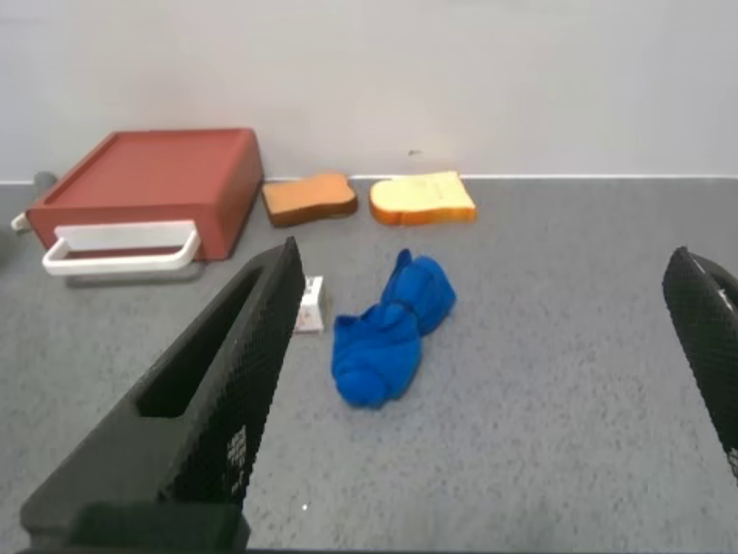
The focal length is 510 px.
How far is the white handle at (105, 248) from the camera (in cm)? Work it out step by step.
Physical size ≈ 15.7 cm
Opposite edges: (48, 251), (197, 245)
Apparent size = sqrt((197 - 48)^2 + (251 - 245)^2) = 149 px
Depth = focal length * physical size / apparent size = 510 * 15.7 / 149 = 53.7 cm
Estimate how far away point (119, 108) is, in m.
0.691
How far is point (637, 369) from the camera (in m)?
0.472
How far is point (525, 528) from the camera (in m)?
0.352
